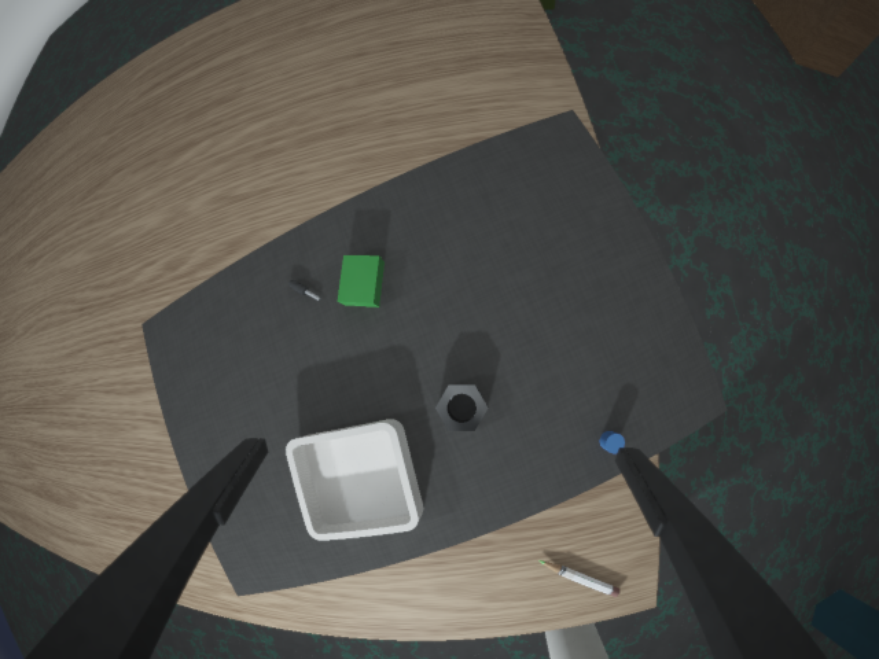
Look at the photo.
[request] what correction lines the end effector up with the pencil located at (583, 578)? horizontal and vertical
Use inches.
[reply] 5.2 inches to the right; 9.9 inches down
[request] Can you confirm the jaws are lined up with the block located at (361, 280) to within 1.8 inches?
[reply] no
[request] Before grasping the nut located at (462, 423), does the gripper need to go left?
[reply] no
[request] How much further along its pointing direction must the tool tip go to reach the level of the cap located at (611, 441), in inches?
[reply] about 6.6 inches
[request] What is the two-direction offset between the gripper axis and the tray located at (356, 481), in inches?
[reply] 3.2 inches to the left; 7.0 inches down
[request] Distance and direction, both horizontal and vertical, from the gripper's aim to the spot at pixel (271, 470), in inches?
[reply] 6.9 inches to the left; 7.3 inches down
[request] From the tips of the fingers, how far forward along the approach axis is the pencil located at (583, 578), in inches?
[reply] about 4.6 inches
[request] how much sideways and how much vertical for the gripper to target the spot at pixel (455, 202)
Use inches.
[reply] 0.3 inches to the right; 2.5 inches up
